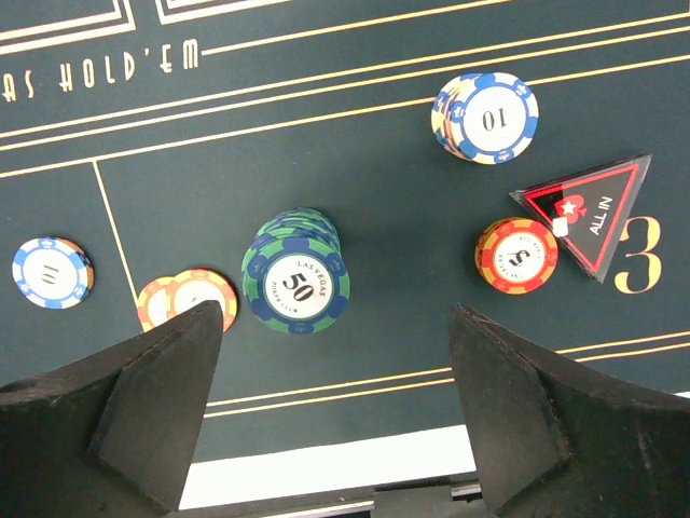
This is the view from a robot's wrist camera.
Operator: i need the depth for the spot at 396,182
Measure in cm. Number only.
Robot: 22.2
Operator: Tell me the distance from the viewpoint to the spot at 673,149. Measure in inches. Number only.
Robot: 8.6
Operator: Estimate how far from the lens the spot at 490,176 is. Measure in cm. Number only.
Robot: 22.2
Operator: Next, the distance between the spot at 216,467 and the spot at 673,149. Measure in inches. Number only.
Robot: 12.6
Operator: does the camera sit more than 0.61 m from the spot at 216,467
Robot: No
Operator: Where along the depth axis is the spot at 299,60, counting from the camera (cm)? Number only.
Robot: 20.7
